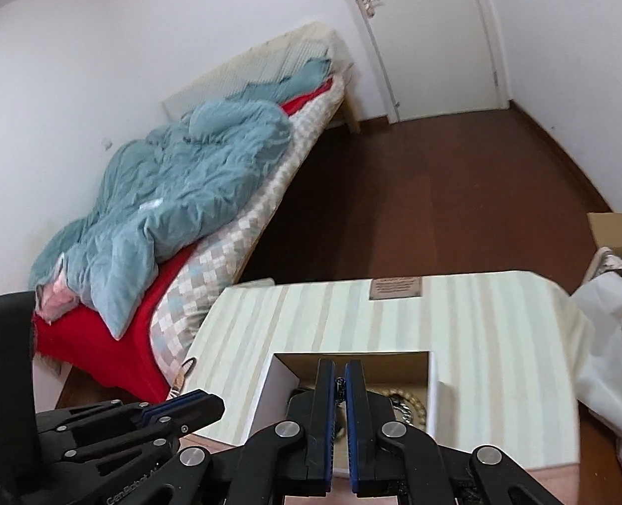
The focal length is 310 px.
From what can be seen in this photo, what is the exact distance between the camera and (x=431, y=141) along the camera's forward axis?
1713mm

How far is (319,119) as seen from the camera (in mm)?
1369

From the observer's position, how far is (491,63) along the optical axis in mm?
1595

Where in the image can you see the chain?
[340, 385]

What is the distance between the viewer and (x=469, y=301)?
355 mm

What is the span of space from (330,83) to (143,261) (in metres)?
1.612

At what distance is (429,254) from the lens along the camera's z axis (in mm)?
1050

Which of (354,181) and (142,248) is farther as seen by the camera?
(354,181)

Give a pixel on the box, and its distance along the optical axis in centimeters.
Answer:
[282,385], 33.2 centimeters

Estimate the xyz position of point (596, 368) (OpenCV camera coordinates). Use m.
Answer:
(0.643, 0.242, 0.430)

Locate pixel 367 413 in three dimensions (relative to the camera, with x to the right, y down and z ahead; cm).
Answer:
(1.6, 4.7, 8.1)

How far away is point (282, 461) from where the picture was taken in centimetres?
6.5

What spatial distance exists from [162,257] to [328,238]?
0.817m

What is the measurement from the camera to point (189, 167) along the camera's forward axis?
1158mm

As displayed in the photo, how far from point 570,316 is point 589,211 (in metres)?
0.985

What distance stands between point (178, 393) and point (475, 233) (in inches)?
42.35

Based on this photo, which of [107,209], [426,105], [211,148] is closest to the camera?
[211,148]

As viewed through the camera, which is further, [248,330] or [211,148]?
[211,148]

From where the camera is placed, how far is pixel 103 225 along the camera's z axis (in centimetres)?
117.1
